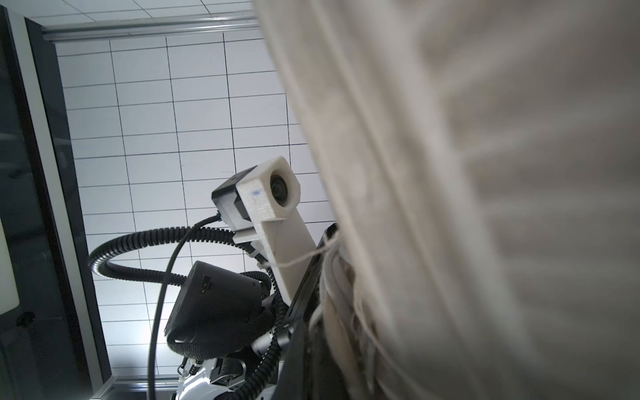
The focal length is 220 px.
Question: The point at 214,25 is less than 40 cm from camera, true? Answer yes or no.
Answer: no

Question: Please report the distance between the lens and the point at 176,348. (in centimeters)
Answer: I'd estimate 16.5 cm.

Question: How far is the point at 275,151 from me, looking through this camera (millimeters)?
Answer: Roughly 661 mm from the viewpoint.

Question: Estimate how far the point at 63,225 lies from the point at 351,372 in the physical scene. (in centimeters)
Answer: 155.2 cm or so.

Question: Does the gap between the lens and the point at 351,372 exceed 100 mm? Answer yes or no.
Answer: no

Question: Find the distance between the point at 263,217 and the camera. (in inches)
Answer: Looks like 5.0 in.

